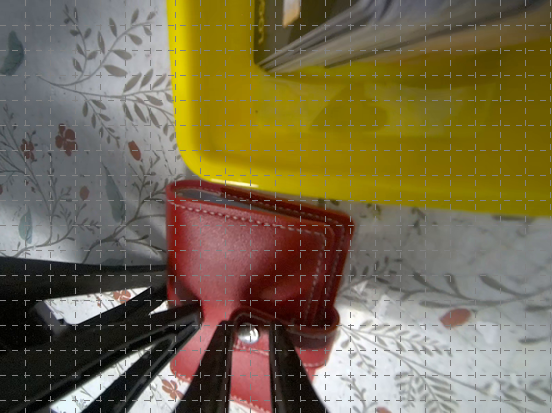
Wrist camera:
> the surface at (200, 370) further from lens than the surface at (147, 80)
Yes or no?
no
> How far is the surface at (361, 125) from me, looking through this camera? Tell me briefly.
I'd say 0.085 meters.
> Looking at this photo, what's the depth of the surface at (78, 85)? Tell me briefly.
Estimated at 0.108 meters.
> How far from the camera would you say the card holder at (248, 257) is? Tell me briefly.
Its depth is about 0.088 meters.
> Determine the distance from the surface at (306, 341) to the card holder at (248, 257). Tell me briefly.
0.036 meters or so.
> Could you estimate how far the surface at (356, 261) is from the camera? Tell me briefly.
Looks like 0.102 meters.
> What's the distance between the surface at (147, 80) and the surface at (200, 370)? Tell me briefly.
Close to 0.109 meters.
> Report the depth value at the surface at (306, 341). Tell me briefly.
The camera is 0.089 meters from the surface at (306, 341).
